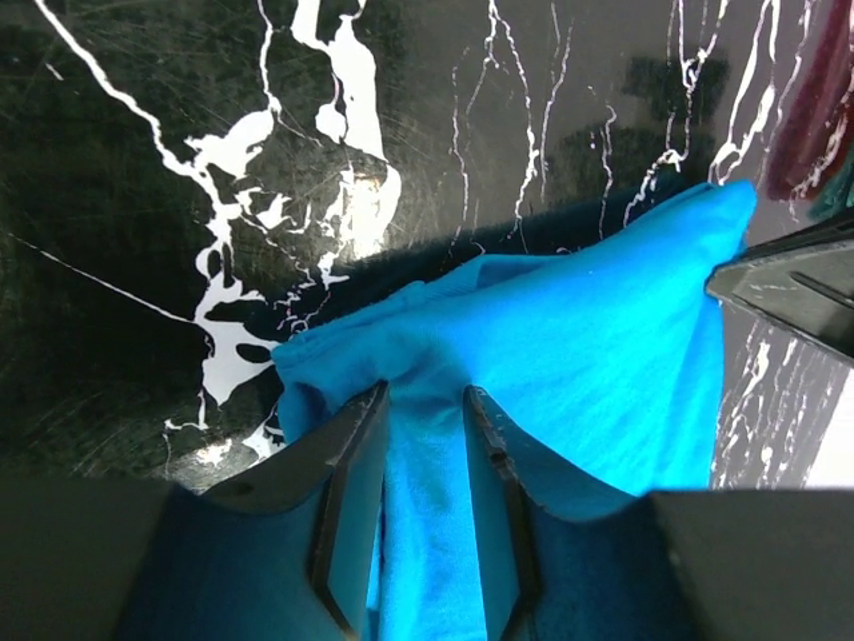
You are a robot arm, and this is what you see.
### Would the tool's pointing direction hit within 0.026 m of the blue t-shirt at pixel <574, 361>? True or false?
false

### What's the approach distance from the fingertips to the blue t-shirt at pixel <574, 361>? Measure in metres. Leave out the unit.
0.026

